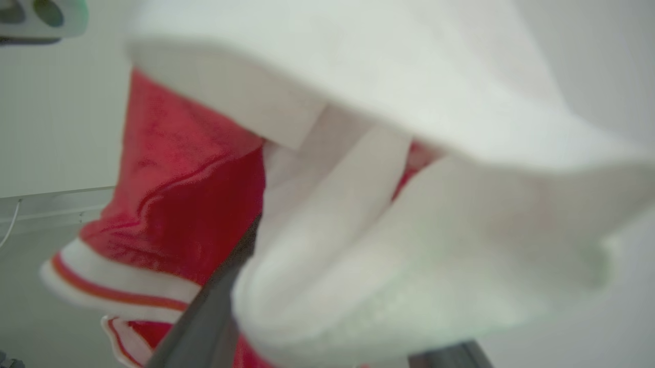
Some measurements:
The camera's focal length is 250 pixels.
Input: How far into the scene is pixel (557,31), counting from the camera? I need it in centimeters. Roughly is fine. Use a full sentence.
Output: Along the camera's viewing axis, pixel (557,31) is 37 centimeters out.
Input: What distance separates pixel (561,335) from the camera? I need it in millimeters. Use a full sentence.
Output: Pixel (561,335) lies at roughly 416 millimeters from the camera.
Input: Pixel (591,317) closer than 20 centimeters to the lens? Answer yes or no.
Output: No
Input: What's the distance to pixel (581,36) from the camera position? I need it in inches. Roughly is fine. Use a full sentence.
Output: The distance between the lens and pixel (581,36) is 14 inches.
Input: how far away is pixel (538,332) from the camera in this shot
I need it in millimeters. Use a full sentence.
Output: Pixel (538,332) lies at roughly 446 millimeters from the camera.
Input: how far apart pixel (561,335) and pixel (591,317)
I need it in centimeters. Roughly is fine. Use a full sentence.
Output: The direct distance between pixel (561,335) and pixel (591,317) works out to 6 centimeters.
